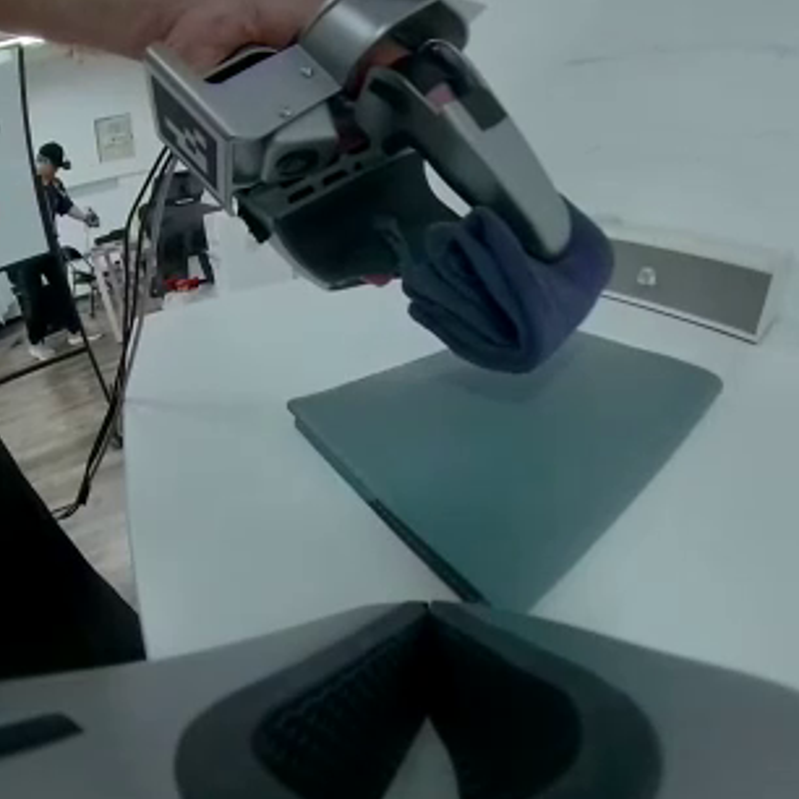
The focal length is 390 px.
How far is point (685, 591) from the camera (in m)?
0.112
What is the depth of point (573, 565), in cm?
12.1
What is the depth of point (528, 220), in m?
0.140
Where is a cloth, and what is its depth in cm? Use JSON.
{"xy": [507, 293], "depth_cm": 14.4}
